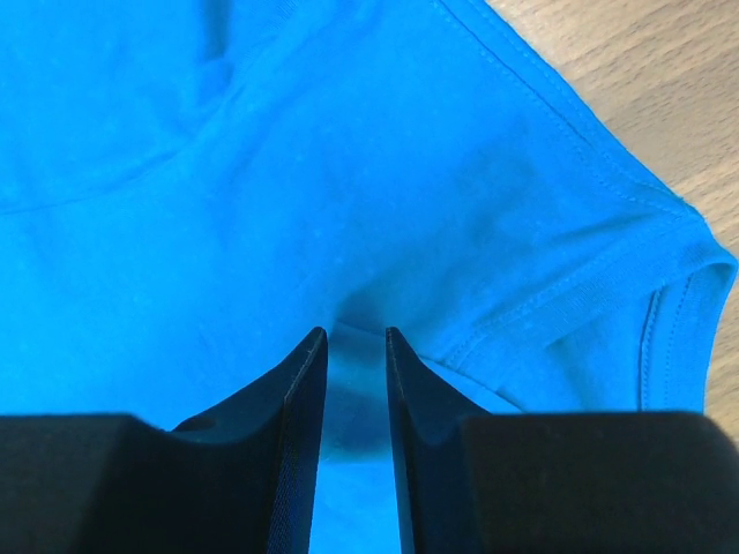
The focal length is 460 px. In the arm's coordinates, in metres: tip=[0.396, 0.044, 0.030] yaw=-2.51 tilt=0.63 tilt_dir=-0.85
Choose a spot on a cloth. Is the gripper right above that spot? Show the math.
Cloth: pixel (234, 176)
Where the gripper would land: (357, 326)
Gap right in the image ~ -0.040 m
Gap up in the image ~ 0.053 m
Image right, in the arm's axes = (cos(yaw), sin(yaw)) = (cos(-2.51), sin(-2.51)) = (-0.807, -0.590)
Image up, in the arm's axes = (-sin(yaw), cos(yaw)) = (0.590, -0.807)
Move = gap right * image right + gap up * image up = -0.040 * (-0.807, -0.590) + 0.053 * (0.590, -0.807) = (0.064, -0.019) m
Goal = tip + move = (0.396, 0.044) + (0.064, -0.019) = (0.460, 0.025) m
Length of the move = sqrt(0.064**2 + (-0.019)**2) = 0.067 m
Lined up (within 0.02 m)? 0.067 >= 0.02, so no
